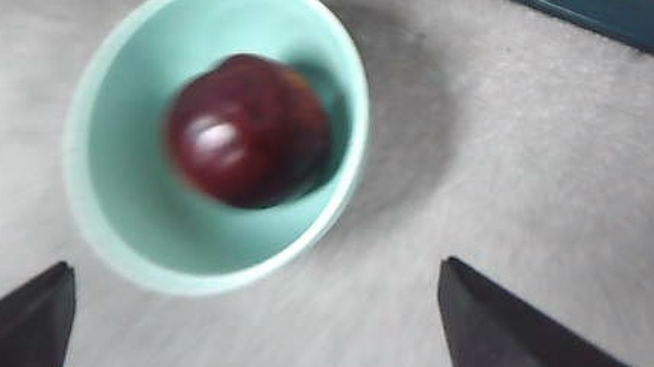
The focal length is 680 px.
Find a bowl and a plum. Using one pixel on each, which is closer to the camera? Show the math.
Bowl: at (172, 240), depth ~ 26.5 cm
Plum: at (246, 126), depth ~ 23.9 cm
Comparison: 23.9 < 26.5
Answer: plum
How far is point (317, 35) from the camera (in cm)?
25.8
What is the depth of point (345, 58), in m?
0.23
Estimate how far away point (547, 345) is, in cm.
8.9
